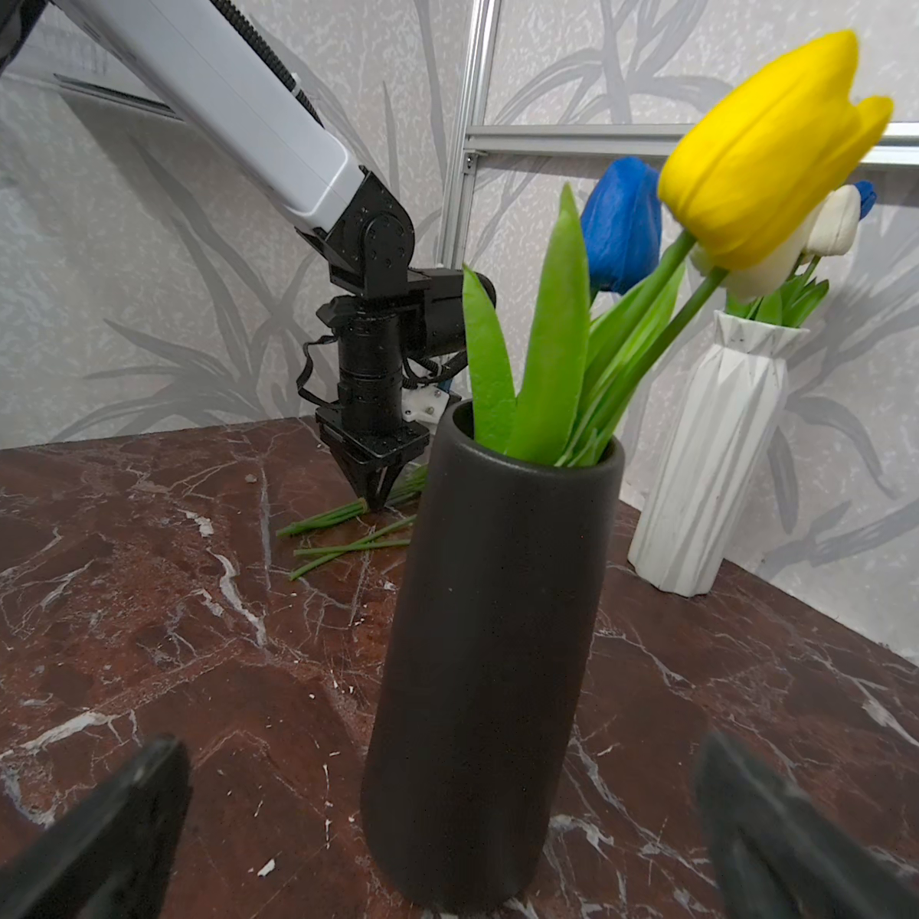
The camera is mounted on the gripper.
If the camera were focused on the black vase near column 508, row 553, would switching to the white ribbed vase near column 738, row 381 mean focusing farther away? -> Yes
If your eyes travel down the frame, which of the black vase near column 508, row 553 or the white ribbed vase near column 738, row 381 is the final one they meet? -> The black vase
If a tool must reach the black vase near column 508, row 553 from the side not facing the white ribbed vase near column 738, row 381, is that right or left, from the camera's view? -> Left
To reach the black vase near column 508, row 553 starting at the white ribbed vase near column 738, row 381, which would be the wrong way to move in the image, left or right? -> Right
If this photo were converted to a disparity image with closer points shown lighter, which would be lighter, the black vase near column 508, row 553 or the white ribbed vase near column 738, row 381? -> The black vase
